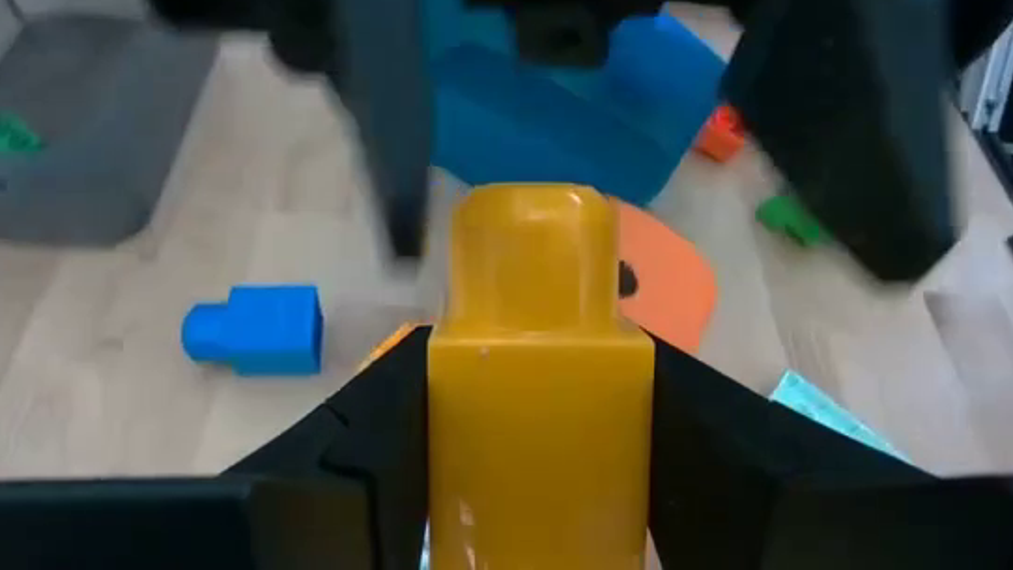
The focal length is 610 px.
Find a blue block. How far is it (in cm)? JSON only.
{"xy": [255, 333], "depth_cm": 26.1}
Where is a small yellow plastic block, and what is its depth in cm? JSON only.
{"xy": [541, 363], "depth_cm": 8.3}
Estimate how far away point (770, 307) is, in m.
0.329
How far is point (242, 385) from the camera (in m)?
0.279
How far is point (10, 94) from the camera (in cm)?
36.0
